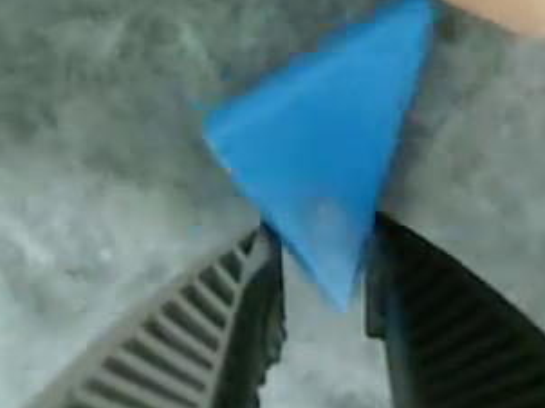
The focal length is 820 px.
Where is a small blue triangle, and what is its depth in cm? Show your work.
Position in the image: (322, 139)
Edge pixels: (218, 105), (393, 156)
Apparent size = √((393 − 218)² + (156 − 105)²) = 182 px
Real size ≈ 2.4 cm
Distance = focal length × real size ÷ apparent size = 820 × 2.4 ÷ 182 = 10.8 cm
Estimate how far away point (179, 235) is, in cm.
12.6
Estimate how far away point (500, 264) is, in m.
0.125
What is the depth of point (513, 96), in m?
0.112
